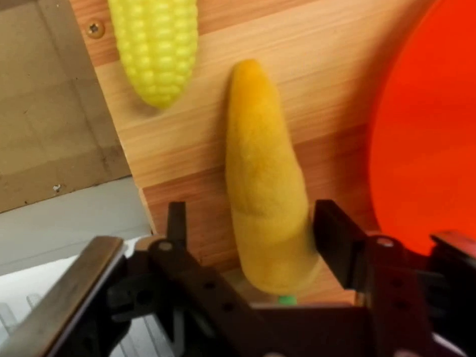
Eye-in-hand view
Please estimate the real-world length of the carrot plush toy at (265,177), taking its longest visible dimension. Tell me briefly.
About 0.105 m.

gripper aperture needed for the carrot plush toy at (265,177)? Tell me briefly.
Close to 0.033 m.

